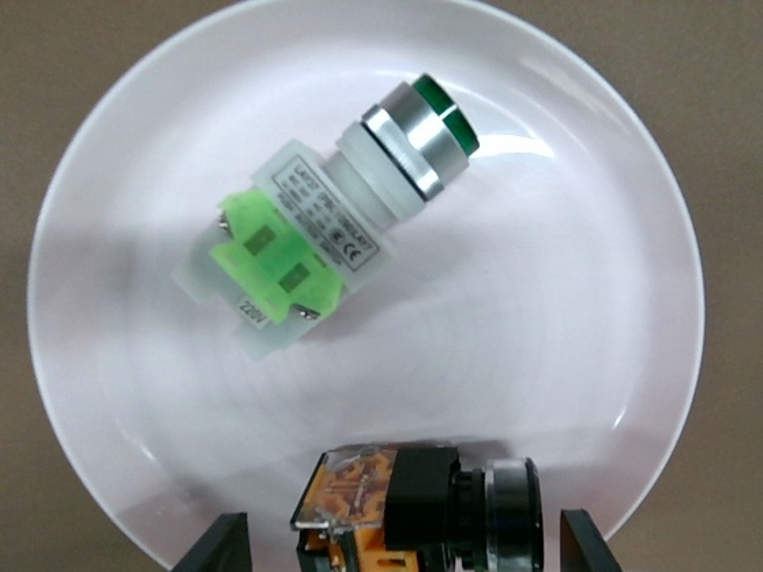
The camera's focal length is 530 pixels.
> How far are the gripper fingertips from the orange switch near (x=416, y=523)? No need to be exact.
I'd put it at 1in.
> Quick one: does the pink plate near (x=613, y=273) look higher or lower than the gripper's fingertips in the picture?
The pink plate near (x=613, y=273) is higher in the picture.
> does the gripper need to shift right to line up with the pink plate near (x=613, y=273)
yes
